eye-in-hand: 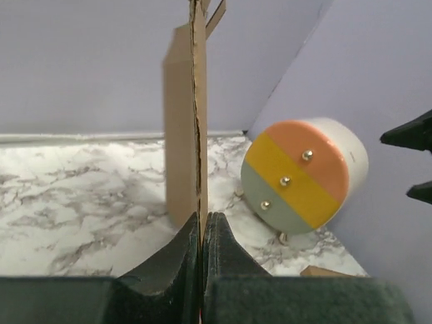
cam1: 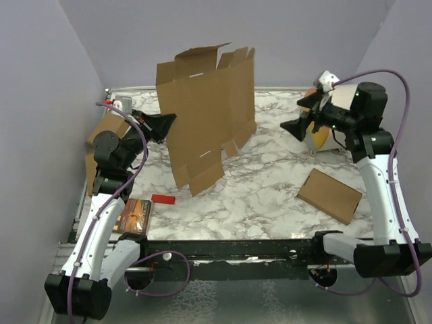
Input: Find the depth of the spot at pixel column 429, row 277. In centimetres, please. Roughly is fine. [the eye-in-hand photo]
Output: about 75 cm
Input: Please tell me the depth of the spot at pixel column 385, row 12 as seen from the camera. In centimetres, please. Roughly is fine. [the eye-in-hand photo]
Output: about 78 cm
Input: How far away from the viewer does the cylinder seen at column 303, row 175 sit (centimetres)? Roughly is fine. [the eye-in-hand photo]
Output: about 66 cm
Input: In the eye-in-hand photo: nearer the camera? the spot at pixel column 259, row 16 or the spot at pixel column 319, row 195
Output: the spot at pixel column 319, row 195
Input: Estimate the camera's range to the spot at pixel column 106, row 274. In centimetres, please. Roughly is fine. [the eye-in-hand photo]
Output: about 49 cm
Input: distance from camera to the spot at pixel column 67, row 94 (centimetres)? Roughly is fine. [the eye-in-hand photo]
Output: about 63 cm
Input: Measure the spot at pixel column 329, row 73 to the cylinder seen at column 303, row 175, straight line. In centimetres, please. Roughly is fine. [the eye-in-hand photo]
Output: about 38 cm
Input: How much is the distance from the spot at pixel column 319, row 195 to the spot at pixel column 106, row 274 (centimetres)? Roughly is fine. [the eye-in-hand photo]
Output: about 42 cm
